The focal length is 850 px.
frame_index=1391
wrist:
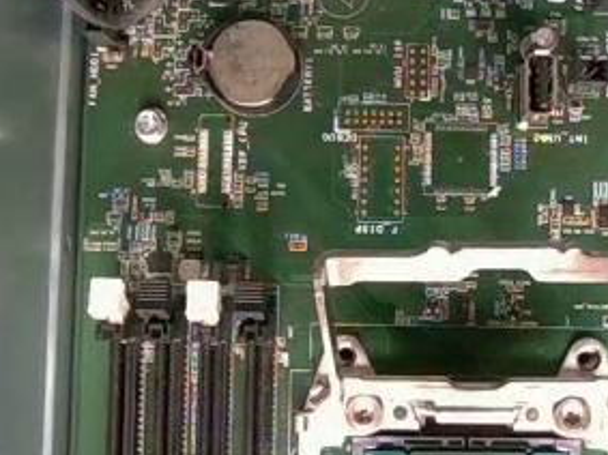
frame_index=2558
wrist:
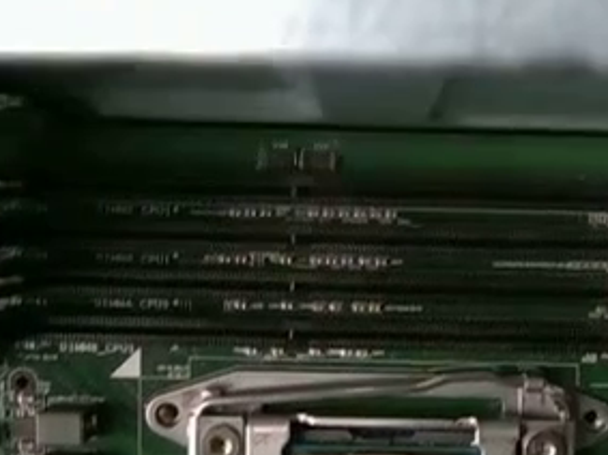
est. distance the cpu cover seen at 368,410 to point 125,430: 0.054 m
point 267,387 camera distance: 0.187 m
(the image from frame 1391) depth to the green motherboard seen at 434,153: 0.196 m
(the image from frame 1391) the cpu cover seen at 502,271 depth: 0.190 m
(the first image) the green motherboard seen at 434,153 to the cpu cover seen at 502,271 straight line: 0.031 m
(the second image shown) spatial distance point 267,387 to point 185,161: 0.052 m
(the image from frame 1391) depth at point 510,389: 0.183 m
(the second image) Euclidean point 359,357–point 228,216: 0.042 m
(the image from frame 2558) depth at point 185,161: 0.188 m
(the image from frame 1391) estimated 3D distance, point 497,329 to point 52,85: 0.114 m
